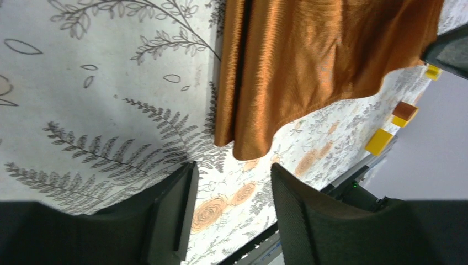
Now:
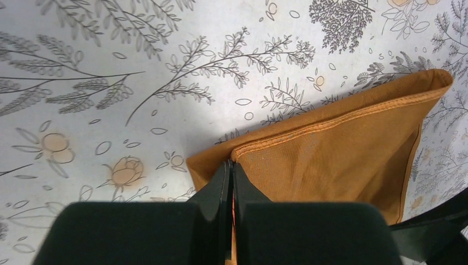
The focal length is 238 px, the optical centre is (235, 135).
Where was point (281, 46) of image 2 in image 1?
out of view
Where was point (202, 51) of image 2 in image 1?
out of view
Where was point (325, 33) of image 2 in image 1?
out of view
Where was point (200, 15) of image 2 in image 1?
out of view
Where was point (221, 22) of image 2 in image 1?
out of view
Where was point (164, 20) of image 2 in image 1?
out of view
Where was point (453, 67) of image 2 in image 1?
out of view
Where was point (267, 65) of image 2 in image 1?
out of view
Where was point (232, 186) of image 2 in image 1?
on the gripper
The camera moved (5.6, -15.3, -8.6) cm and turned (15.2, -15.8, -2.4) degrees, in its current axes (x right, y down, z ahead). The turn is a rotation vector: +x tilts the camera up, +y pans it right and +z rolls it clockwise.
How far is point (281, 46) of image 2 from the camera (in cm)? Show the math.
In image 1: out of view, so can't triangulate
Depth ≈ 15.2 cm
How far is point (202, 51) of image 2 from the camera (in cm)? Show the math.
In image 1: out of view, so can't triangulate
Depth ≈ 13.3 cm
